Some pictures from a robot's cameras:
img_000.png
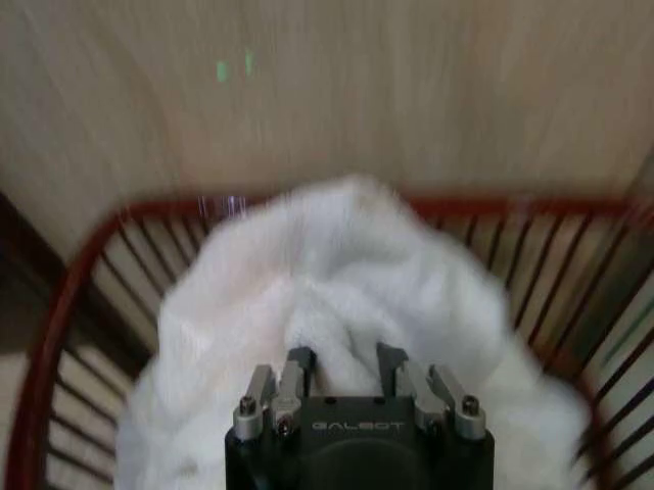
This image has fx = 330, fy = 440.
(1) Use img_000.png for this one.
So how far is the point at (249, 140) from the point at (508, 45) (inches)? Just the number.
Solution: 6.7
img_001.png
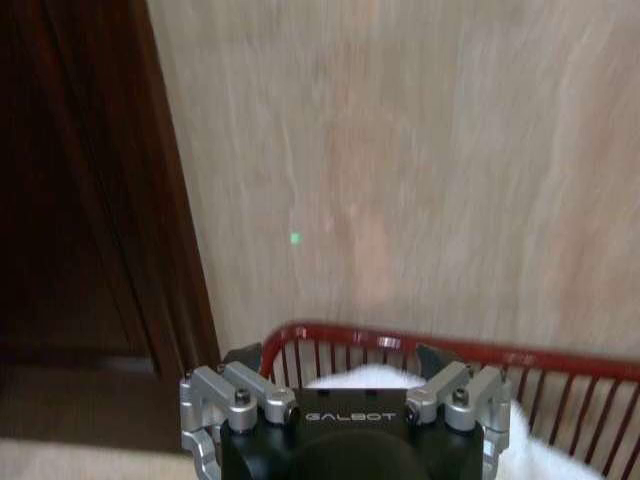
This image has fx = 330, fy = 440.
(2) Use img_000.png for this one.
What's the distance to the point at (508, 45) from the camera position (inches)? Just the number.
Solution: 7.6
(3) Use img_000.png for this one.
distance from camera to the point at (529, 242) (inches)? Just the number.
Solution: 9.9
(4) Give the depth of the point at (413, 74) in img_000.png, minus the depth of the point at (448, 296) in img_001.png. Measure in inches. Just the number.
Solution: -4.6
